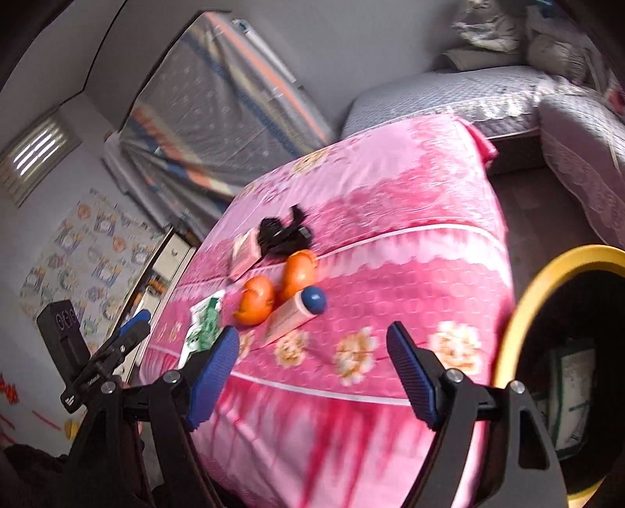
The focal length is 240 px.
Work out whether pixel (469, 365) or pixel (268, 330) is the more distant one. Pixel (268, 330)
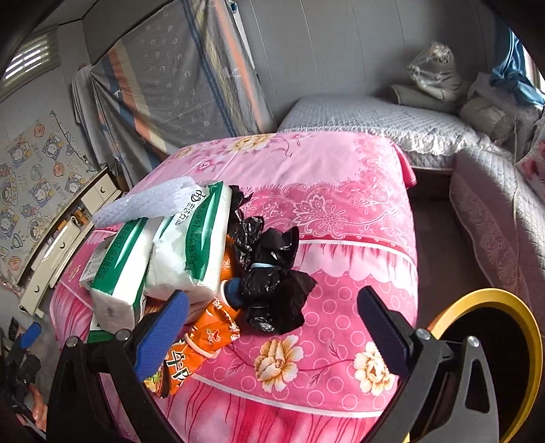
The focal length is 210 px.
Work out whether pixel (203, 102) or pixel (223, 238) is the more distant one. Pixel (203, 102)
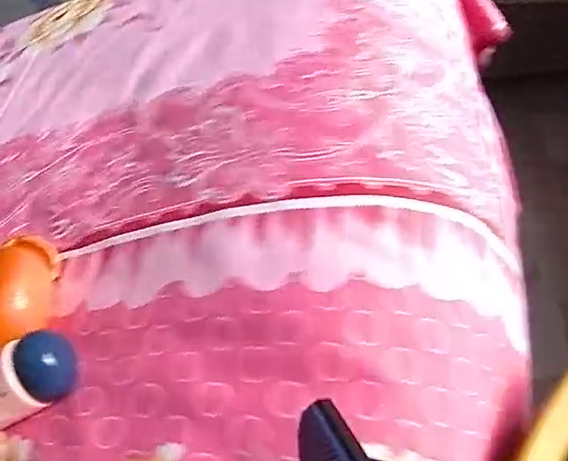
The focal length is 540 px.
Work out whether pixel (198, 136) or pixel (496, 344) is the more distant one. Pixel (198, 136)
